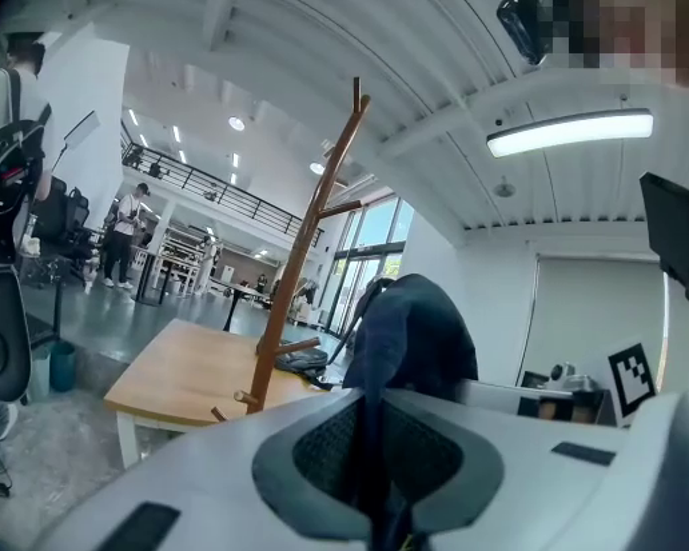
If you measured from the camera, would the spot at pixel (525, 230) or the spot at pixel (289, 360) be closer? the spot at pixel (289, 360)
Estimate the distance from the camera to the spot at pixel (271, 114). approximately 5.14 meters
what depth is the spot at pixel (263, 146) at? approximately 6.16 meters
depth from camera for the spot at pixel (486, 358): approximately 2.28 meters
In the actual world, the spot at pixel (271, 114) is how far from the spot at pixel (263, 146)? approximately 1.23 meters
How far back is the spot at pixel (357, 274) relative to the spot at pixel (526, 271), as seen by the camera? approximately 3.52 meters
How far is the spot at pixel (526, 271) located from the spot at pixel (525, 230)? approximately 0.60 meters
